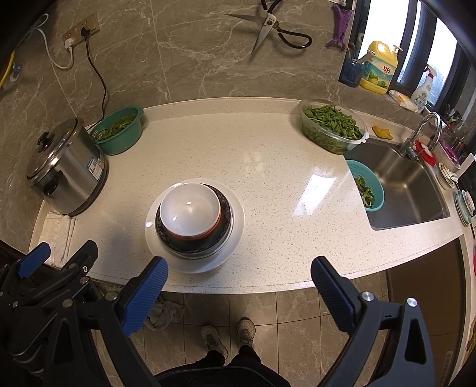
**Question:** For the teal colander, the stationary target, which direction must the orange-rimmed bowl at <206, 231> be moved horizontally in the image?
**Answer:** right

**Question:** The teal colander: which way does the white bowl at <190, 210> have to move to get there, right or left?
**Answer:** right

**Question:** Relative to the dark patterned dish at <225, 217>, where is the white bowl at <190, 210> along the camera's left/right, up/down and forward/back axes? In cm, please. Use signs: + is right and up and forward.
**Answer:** (-7.3, 1.3, 1.6)

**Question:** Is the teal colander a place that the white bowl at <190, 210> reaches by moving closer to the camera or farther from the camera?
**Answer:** farther

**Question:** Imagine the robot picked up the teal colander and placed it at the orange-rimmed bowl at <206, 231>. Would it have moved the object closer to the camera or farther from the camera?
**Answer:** closer

